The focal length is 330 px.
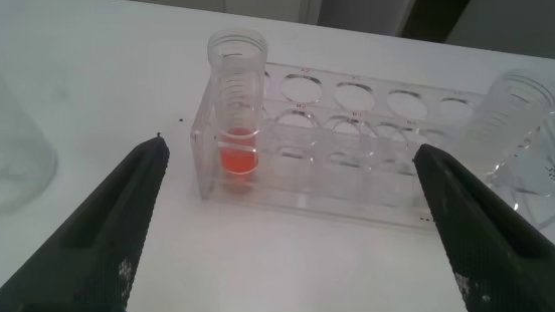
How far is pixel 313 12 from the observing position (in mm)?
856

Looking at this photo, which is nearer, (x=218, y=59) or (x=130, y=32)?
(x=218, y=59)

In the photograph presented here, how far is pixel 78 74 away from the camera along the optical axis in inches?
11.79

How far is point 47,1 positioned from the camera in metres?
0.360

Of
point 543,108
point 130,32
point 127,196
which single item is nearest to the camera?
point 127,196

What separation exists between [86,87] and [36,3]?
161 millimetres

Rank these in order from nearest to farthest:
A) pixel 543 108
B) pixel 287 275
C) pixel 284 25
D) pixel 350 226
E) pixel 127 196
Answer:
1. pixel 127 196
2. pixel 543 108
3. pixel 287 275
4. pixel 350 226
5. pixel 284 25

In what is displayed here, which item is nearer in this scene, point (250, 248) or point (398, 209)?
point (250, 248)

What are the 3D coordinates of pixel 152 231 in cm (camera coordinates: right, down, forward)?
(-8.6, 5.2, 22.0)

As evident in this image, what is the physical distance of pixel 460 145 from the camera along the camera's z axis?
0.207m

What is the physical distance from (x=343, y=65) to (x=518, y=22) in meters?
1.231

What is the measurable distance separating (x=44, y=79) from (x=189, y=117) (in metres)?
0.143

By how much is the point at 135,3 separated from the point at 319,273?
0.356 metres

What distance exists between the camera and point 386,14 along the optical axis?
0.961 metres

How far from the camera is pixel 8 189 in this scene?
0.704 feet

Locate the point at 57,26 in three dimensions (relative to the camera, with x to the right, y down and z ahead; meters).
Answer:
(-0.233, -0.137, 0.337)

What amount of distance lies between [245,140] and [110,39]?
8.89 inches

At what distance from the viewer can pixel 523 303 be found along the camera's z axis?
71 mm

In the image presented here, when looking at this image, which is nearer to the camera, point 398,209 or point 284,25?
point 398,209

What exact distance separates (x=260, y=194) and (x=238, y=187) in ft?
0.058

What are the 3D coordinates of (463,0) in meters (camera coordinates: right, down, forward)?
(0.701, -0.589, 1.273)

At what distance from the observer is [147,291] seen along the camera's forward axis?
0.197 metres

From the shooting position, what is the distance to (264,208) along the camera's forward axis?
0.784 feet
